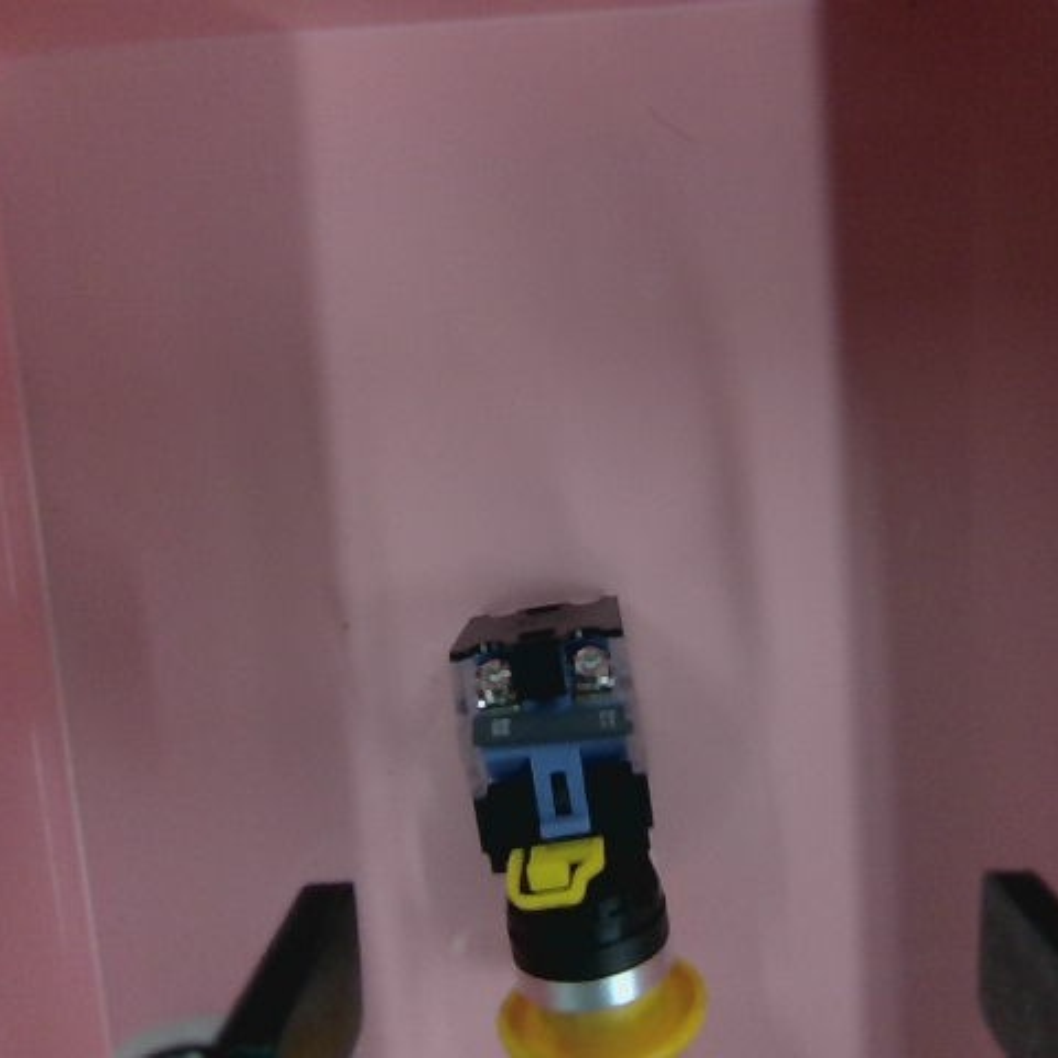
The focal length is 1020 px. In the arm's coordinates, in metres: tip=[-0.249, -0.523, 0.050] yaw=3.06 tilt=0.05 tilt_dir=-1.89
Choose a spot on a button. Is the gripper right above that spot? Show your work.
Button: at (549, 838)
Spot straight below the gripper: (656, 870)
Offset right in the picture: about -0.018 m
Offset up in the picture: about 0.008 m
Picture right, in the arm's axes = (cos(yaw), sin(yaw)) = (cos(3.06), sin(3.06)) = (-0.997, 0.082)
Picture up, in the arm's axes = (-sin(yaw), cos(yaw)) = (-0.082, -0.997)
Move = offset right * picture right + offset up * picture up = -0.018 * (-0.997, 0.082) + 0.008 * (-0.082, -0.997) = (0.017, -0.009) m
Goal = tip + move = (-0.249, -0.523) + (0.017, -0.009) = (-0.232, -0.532) m
Distance to move = sqrt(0.017^2 + (-0.009)^2) = 0.019 m
Lined up (within 0.02 m)? 0.019 < 0.02, so yes
